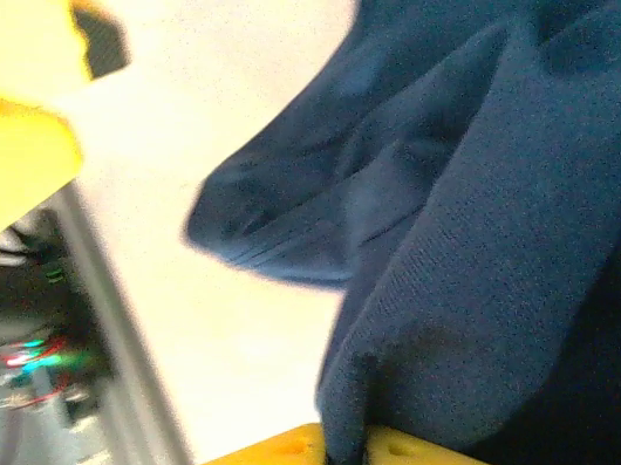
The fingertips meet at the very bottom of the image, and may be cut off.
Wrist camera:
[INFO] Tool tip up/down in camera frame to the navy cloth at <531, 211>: up
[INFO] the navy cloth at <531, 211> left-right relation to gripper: right
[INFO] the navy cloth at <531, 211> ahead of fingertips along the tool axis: 0.6 in
